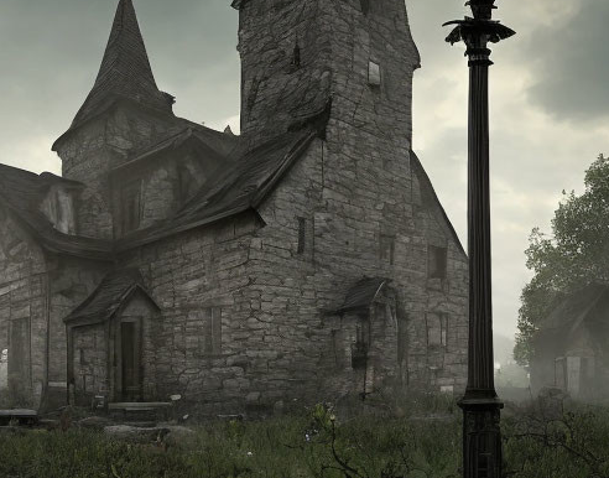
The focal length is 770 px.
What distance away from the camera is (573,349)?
32.1 metres

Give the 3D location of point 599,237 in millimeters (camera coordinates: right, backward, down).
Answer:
(15326, -41177, -152)

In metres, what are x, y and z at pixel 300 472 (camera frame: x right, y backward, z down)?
(-0.06, -9.63, 2.83)

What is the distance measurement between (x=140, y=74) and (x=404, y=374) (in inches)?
629

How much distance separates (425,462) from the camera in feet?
31.8

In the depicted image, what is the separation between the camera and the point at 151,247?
72.0 ft

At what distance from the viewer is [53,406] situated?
21.3 meters

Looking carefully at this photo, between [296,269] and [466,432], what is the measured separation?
1379 centimetres

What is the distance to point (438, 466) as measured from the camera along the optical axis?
31.4 feet

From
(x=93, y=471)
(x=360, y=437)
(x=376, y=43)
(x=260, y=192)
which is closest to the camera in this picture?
(x=93, y=471)

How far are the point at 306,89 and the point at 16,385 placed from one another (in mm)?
12205

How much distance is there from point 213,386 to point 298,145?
20.6 feet

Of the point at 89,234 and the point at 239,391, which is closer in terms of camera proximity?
the point at 239,391

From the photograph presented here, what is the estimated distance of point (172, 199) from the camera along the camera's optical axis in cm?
2457

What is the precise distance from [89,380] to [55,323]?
248cm

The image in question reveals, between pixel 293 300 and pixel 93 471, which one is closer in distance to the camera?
pixel 93 471

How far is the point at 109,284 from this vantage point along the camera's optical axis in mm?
22157

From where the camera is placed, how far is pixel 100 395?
20376mm

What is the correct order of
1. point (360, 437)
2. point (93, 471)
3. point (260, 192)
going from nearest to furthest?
point (93, 471) → point (360, 437) → point (260, 192)

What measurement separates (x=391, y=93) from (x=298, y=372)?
8.47m

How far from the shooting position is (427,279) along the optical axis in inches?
888

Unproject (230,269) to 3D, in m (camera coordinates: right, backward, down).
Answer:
(-1.79, -18.75, 0.72)

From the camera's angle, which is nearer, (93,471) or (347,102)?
(93,471)
